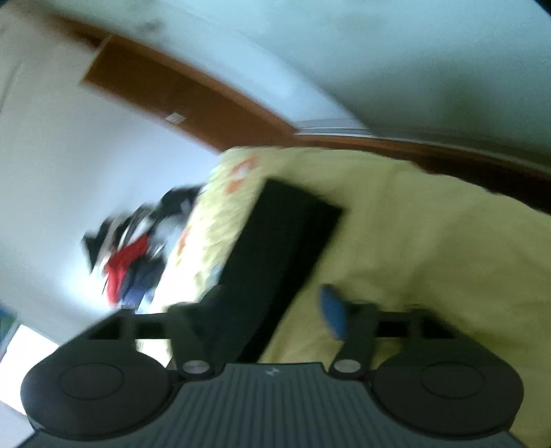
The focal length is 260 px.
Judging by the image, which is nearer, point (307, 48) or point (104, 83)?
point (307, 48)

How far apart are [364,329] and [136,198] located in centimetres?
269.3

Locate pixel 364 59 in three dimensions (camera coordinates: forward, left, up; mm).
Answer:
(433, -192, 370)

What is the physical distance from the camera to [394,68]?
0.402 metres

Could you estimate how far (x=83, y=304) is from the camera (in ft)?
8.033

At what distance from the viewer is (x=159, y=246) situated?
2085 mm

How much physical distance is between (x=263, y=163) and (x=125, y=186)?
2438mm

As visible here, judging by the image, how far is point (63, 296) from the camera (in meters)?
2.333

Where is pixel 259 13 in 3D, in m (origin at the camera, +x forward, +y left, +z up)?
(0.438, 0.035, 0.514)

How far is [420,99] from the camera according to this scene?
0.441m

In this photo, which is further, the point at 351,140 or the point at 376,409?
the point at 351,140

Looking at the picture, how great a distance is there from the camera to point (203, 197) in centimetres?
67.1

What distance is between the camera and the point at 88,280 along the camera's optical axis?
2.398m

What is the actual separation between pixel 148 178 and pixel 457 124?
2527mm

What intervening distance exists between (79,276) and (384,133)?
125.78 inches

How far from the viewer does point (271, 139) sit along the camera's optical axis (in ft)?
8.047

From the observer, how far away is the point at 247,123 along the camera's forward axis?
2.355 meters

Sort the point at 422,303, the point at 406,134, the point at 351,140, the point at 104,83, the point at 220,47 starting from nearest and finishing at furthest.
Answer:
the point at 422,303
the point at 406,134
the point at 220,47
the point at 351,140
the point at 104,83

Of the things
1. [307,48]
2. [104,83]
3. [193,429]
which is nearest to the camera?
[193,429]

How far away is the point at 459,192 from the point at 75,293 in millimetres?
3481

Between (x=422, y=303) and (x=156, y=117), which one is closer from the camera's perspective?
(x=422, y=303)

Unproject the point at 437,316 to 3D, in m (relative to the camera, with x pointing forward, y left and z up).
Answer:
(0.081, -0.063, -0.032)

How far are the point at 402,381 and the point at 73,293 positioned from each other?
3473mm
